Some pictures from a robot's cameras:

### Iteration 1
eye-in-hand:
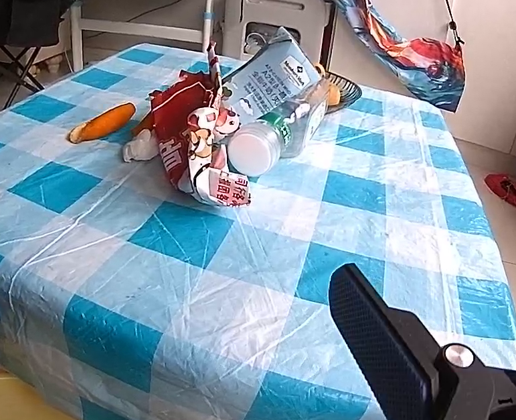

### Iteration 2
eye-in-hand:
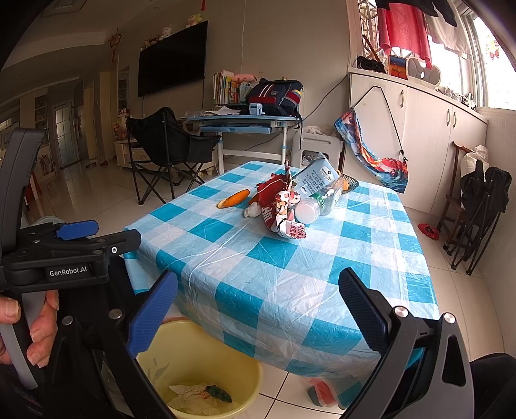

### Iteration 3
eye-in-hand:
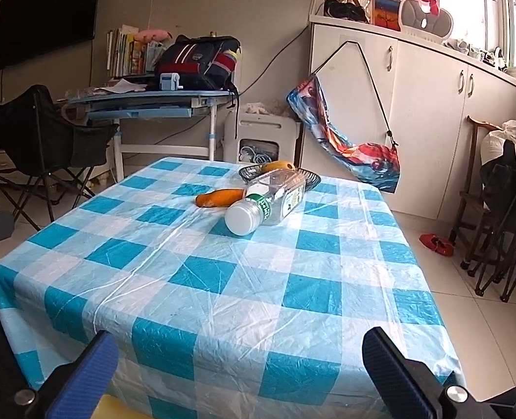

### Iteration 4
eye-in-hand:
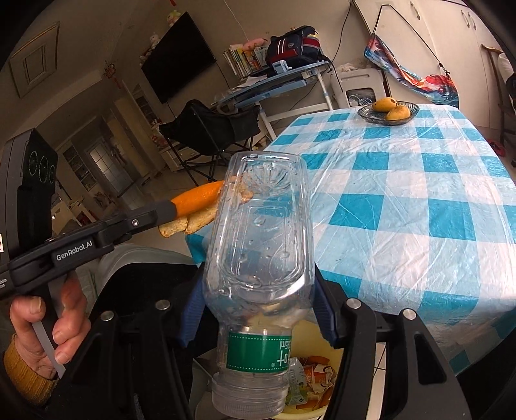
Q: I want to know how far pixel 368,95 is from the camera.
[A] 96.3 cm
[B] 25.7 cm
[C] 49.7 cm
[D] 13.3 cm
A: [A] 96.3 cm
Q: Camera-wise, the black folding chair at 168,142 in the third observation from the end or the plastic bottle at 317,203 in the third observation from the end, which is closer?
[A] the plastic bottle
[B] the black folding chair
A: [A] the plastic bottle
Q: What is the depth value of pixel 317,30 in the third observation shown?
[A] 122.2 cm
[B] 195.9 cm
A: [A] 122.2 cm
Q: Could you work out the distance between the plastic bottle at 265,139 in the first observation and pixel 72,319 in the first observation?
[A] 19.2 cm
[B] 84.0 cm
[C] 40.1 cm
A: [A] 19.2 cm
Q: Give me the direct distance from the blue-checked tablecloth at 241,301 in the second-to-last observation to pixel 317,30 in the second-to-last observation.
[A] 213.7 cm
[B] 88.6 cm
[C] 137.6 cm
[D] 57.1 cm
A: [C] 137.6 cm
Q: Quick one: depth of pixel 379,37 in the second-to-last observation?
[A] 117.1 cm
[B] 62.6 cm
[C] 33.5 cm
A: [A] 117.1 cm
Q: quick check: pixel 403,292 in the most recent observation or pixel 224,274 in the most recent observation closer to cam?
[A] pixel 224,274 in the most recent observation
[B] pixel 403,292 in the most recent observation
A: [A] pixel 224,274 in the most recent observation
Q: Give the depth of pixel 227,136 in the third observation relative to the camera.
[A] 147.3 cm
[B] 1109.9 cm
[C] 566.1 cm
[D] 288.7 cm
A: [A] 147.3 cm
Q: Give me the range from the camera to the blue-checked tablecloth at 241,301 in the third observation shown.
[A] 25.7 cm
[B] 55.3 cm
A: [A] 25.7 cm
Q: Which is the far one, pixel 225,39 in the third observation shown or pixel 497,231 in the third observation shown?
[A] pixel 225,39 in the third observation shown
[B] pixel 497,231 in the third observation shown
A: [A] pixel 225,39 in the third observation shown
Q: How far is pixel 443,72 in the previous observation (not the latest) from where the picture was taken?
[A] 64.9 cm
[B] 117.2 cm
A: [B] 117.2 cm
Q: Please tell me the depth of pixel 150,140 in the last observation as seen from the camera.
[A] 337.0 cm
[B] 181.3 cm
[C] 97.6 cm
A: [A] 337.0 cm
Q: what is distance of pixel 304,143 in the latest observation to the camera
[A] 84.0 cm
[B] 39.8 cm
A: [B] 39.8 cm
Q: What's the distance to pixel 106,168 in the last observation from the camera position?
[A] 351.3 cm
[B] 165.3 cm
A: [A] 351.3 cm
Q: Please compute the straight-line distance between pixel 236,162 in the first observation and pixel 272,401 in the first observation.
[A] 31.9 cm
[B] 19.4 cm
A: [B] 19.4 cm
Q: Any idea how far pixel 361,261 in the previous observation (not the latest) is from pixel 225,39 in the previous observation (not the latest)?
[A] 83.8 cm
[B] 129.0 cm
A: [B] 129.0 cm
